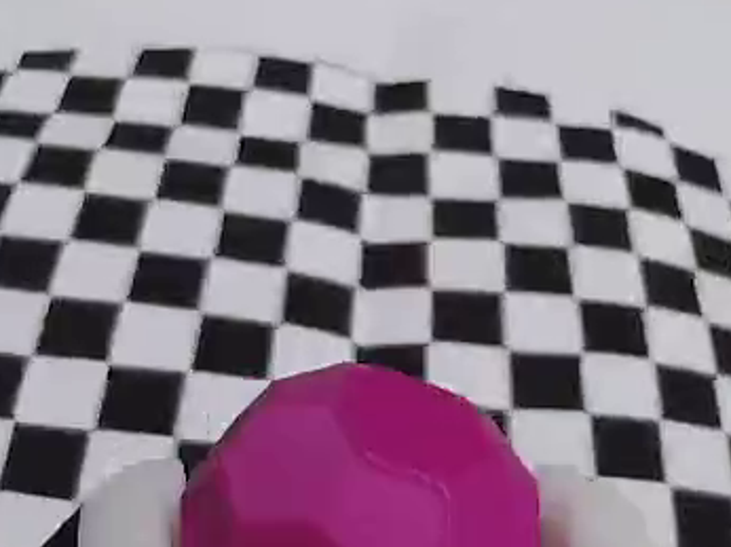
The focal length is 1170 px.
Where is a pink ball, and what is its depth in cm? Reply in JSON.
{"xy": [358, 545], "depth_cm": 10.7}
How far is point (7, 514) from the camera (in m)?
0.239
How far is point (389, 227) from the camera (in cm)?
33.4
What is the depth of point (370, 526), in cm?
10.8
